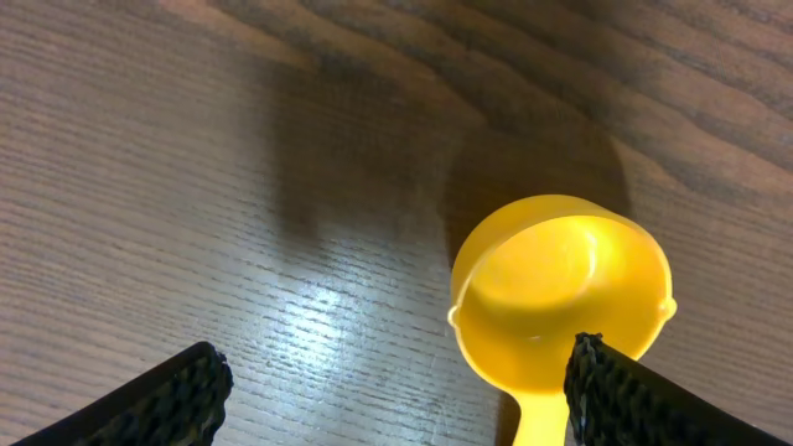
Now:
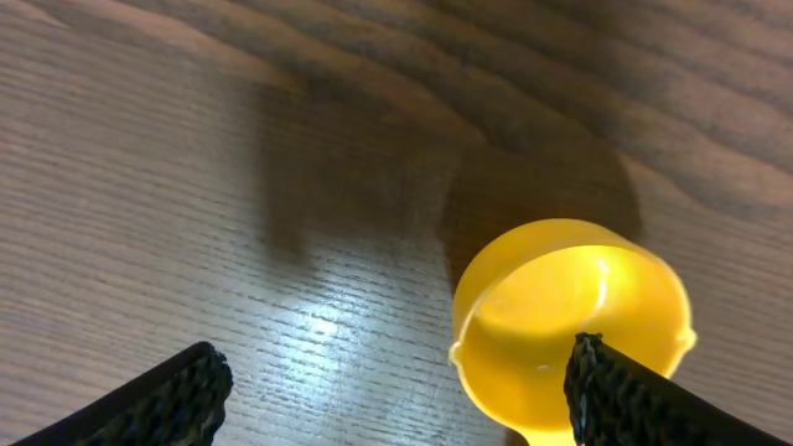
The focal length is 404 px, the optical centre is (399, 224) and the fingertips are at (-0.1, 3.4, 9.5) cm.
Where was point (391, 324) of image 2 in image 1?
[392, 295]
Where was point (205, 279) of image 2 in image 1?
[216, 247]
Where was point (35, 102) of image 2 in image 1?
[59, 73]
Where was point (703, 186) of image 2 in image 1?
[689, 171]
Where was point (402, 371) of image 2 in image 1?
[401, 340]
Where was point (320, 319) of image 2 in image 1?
[325, 288]
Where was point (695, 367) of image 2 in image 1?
[676, 342]
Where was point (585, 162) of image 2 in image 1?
[578, 145]
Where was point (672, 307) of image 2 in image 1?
[655, 278]
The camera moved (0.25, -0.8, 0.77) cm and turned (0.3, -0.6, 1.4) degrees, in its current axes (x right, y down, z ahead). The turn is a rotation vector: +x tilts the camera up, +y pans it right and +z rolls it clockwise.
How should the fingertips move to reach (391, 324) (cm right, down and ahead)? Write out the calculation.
Same point in image 1: (392, 295)
Lens distortion: small
With the camera's turn undone = (392, 295) rotated by (-0.3, 0.6, -1.4) degrees = (398, 297)
Disparity in y = 297 - 324 = -27 px
Pixels from centre = 297 - 224 = 73 px
Depth = (focal length · move down - pixels from centre · move ahead) / disparity = (404 · (-0.8) - 73 · 0.77) / (-27) = (-323.2 - 56.21) / (-27) = -379.41 / (-27) = 14.1 cm
Right of the camera = (x - centre x) · depth / focal length = (391 - 399) · 14.1 / 404 = -0.3 cm
Down from the camera = (y - centre y) · depth / focal length = (324 - 224) · 14.1 / 404 = 3.5 cm
Offset = (right, down, depth) - fingertips = (-0.3, 3.5, 14.1) - (-0.1, 3.4, 9.5) = (-0.2, 0.1, 4.6) cm
Is that point where the fingertips would close? no
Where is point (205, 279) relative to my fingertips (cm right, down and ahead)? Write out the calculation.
Same point in image 1: (216, 247)
Lens distortion: small
With the camera's turn undone = (216, 247) rotated by (-0.3, 0.6, -1.4) degrees = (222, 253)
Disparity in y = 253 - 279 = -26 px
Pixels from centre = 253 - 224 = 29 px
Depth = (focal length · move down - pixels from centre · move ahead) / disparity = (404 · (-0.8) - 29 · 0.77) / (-26) = (-323.2 - 22.33) / (-26) = -345.53 / (-26) = 13.3 cm
Right of the camera = (x - centre x) · depth / focal length = (205 - 399) · 13.3 / 404 = -6.4 cm
Down from the camera = (y - centre y) · depth / focal length = (279 - 224) · 13.3 / 404 = 1.8 cm
Offset = (right, down, depth) - fingertips = (-6.4, 1.8, 13.3) - (-0.1, 3.4, 9.5) = (-6.3, -1.6, 3.8) cm
Is that point where the fingertips would close? no
